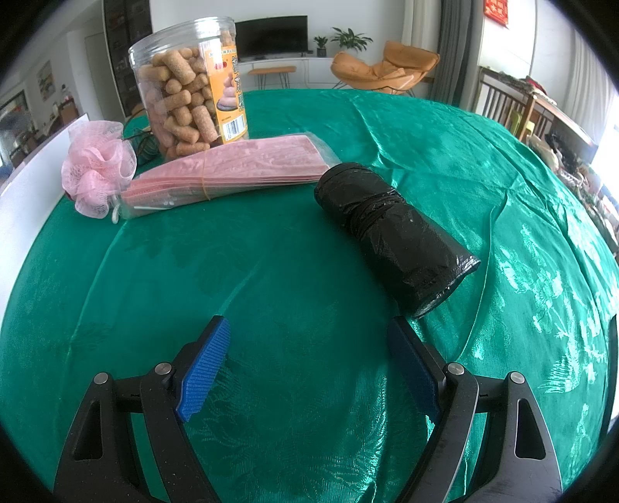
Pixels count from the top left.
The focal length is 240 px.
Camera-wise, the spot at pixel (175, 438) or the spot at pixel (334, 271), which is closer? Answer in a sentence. The spot at pixel (175, 438) sits closer.
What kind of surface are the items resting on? A table with a green cloth
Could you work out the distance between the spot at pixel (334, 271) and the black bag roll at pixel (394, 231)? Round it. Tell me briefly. Roughly 4 centimetres in a straight line.
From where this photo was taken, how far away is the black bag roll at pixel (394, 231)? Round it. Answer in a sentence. I'd say 11 centimetres.
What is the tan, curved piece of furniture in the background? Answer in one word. Chair
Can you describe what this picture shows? A two-fingered gripper reaches over a green-covered table holding a clear jar of brown snacks, a pink mesh puff, a flat pink package and a black plastic roll, with a living room behind.
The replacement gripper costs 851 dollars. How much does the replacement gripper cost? 851 dollars
